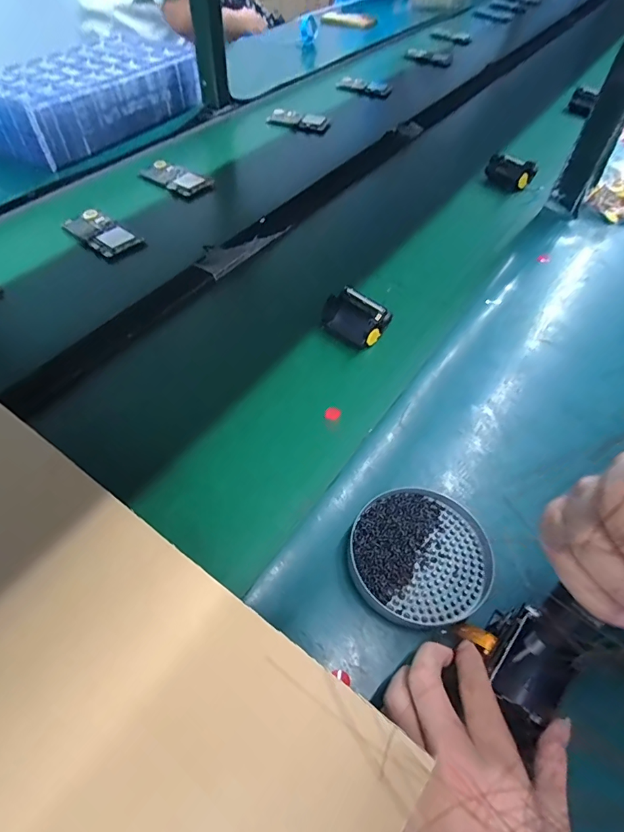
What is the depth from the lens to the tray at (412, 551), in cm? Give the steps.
Opposite edges: (347, 558), (493, 558)
Real size across the line of sight ≈ 12.0 cm
Size in pixels = 493 − 347 = 146 px
Focal length ≈ 420 px
Distance from the camera = focal length × real size / size in pixels = 420 × 12.0 / 146 = 34.5 cm
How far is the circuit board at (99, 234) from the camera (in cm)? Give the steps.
Opposite edges: (62, 226), (145, 243)
Real size across the line of sight ≈ 12.2 cm
Size in pixels = √((145 − 62)² + (243 − 226)²) = 85 px
Distance from the camera = focal length × real size / size in pixels = 420 × 12.2 / 85 = 60.3 cm
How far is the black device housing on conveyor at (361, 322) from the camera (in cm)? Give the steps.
Opposite edges: (325, 303), (381, 336)
Real size across the line of sight ≈ 7.8 cm
Size in pixels = √((381 − 325)² + (336 − 303)²) = 65 px
Distance from the camera = focal length × real size / size in pixels = 420 × 7.8 / 65 = 50.4 cm
